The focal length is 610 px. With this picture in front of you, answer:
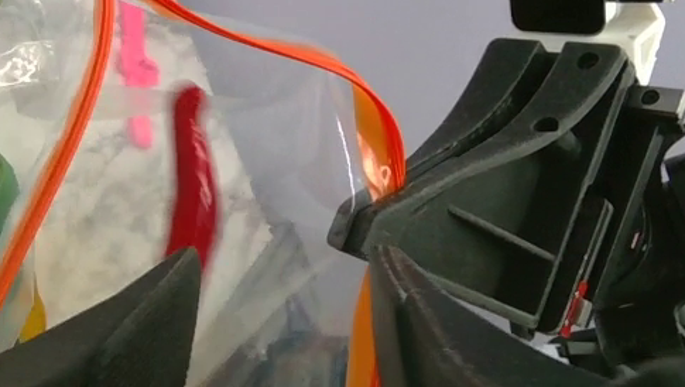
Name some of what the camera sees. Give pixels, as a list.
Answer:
- zipper [274, 50]

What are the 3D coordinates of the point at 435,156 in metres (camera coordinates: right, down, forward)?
(0.029, -0.012, 0.194)

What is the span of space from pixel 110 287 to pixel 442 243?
0.370 m

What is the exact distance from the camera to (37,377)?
0.227 feet

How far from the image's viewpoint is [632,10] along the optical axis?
245mm

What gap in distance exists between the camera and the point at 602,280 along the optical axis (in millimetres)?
213

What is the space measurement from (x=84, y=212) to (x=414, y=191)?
37.1 centimetres

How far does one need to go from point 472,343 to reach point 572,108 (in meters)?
0.137

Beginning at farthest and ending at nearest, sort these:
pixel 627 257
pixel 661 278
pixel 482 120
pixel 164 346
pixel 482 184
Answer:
pixel 661 278
pixel 627 257
pixel 482 120
pixel 482 184
pixel 164 346

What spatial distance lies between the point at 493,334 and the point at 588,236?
130 mm

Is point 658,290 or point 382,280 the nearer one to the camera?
point 382,280

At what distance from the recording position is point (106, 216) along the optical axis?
1.620 feet

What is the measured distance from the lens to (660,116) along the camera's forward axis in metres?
0.215

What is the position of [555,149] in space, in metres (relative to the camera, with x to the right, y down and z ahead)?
(0.071, -0.015, 0.208)

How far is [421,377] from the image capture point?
8.6 centimetres

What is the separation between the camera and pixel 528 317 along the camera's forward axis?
0.201 m

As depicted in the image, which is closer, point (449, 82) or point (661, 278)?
point (661, 278)

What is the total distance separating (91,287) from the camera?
458 millimetres
